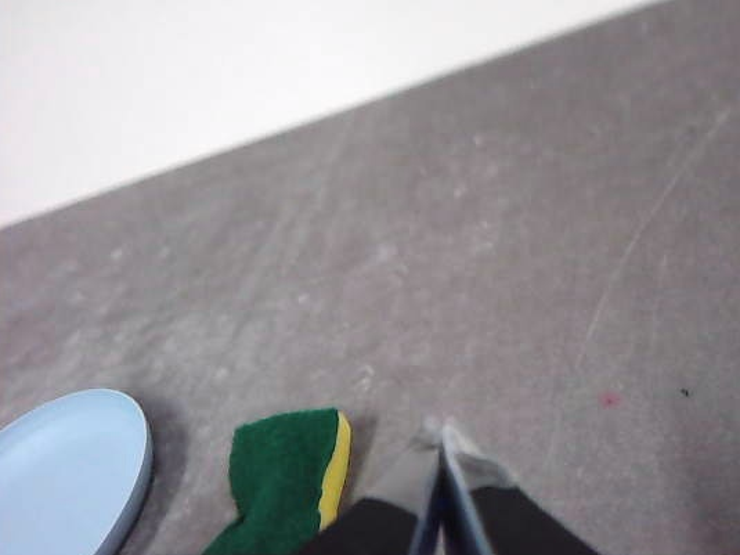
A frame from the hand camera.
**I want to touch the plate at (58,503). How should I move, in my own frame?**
I'd say 256 mm to the left, 193 mm down and 241 mm forward.

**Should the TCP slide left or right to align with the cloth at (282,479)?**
That's left.

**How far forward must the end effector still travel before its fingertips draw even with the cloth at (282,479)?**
I'd say 169 mm.

